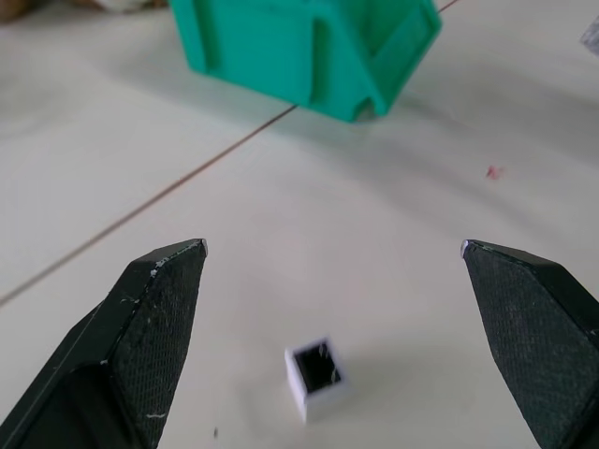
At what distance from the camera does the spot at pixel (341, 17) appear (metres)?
0.209 m
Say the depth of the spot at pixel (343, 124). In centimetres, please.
27.0 cm
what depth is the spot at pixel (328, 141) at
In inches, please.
10.2 in
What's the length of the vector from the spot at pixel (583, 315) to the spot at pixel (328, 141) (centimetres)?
21.3 cm
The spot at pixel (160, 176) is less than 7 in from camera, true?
No
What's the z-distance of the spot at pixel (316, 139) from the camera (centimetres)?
26.1 cm
